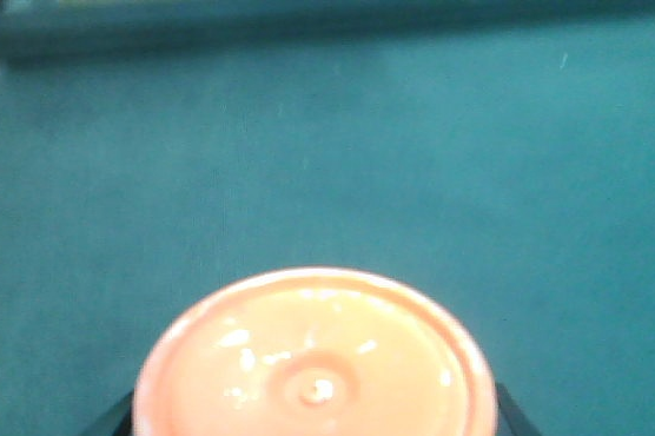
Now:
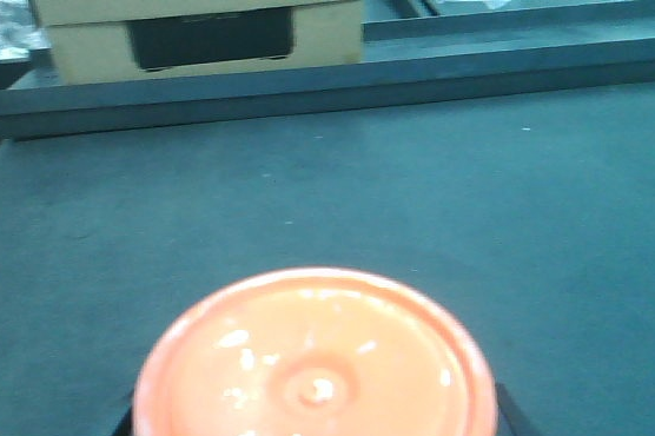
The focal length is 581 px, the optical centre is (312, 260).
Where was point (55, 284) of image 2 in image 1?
[58, 227]
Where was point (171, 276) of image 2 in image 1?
[180, 220]
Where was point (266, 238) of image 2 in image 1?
[281, 180]
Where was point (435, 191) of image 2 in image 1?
[464, 129]
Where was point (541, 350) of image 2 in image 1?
[576, 310]
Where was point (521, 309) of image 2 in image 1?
[555, 263]
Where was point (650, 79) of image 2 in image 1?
out of view
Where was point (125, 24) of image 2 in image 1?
out of view
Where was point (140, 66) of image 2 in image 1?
out of view
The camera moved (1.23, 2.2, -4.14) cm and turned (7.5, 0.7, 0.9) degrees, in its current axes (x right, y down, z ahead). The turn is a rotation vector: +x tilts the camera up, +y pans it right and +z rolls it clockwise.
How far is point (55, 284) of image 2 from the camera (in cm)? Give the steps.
Same point in image 1: (58, 227)
Lens distortion: small
Corrected for the turn = (58, 227) rotated by (-7.5, -0.7, -0.9) degrees = (49, 307)
Shift in y = 307 - 284 = 23 px
Pixels from centre = 307 - 260 = 47 px
Depth = (focal length * move down - pixels from centre * move ahead) / shift = (581 * 2.2 - 47 * (-4.14)) / 23 = (1278.2 - (-194.58)) / 23 = 1472.78 / 23 = 64.0 cm
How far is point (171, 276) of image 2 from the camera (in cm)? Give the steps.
Same point in image 1: (180, 220)
Lens distortion: small
Corrected for the turn = (180, 220) rotated by (-7.5, -0.7, -0.9) degrees = (173, 298)
Shift in y = 298 - 276 = 22 px
Pixels from centre = 298 - 260 = 38 px
Depth = (focal length * move down - pixels from centre * move ahead) / shift = (581 * 2.2 - 38 * (-4.14)) / 22 = (1278.2 - (-157.32)) / 22 = 1435.52 / 22 = 65.3 cm
